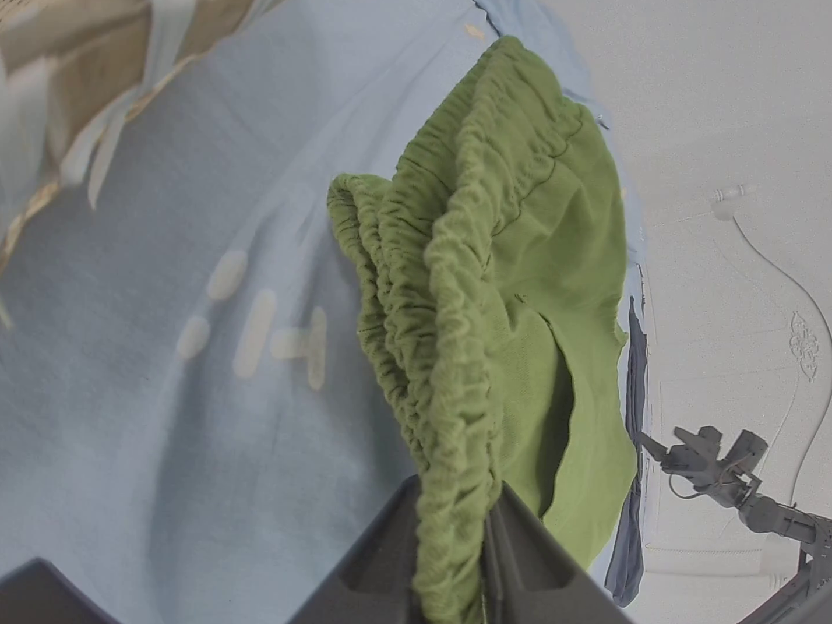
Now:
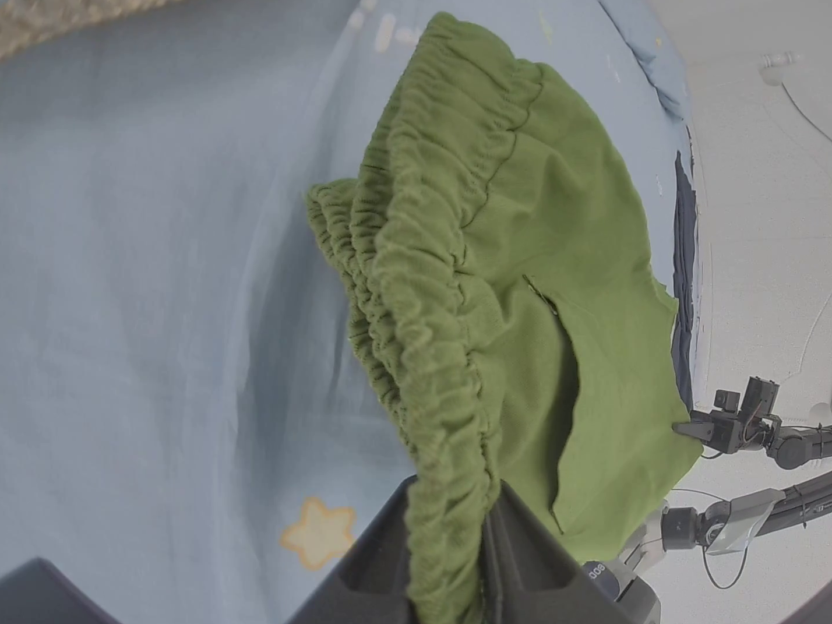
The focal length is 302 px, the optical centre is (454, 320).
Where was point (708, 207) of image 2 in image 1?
[659, 347]
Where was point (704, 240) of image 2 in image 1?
[653, 378]
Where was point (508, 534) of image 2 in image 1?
on the gripper
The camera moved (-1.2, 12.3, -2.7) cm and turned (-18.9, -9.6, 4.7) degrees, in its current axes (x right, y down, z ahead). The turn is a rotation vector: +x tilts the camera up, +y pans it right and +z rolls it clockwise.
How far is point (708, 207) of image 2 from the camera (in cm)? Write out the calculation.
Match in image 1: (659, 347)
Lens distortion: too large to triangulate
Depth ≈ 81.4 cm
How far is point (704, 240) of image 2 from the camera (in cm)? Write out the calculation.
Match in image 1: (653, 378)
Lens distortion: too large to triangulate
Depth ≈ 82.4 cm
